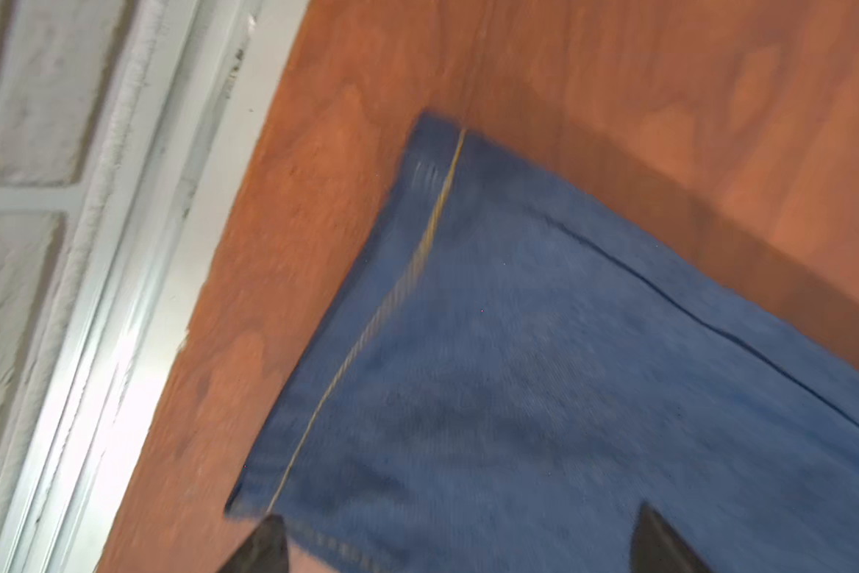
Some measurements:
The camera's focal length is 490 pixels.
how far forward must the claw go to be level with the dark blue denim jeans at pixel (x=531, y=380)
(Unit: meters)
About 0.075 meters.
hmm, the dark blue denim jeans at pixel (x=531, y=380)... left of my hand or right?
That's right.
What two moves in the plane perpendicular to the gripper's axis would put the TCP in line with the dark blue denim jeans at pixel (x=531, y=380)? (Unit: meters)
Move 0.026 meters right and 0.029 meters down.
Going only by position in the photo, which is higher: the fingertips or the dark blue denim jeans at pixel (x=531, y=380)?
In the photo, the dark blue denim jeans at pixel (x=531, y=380) appears higher than the fingertips.
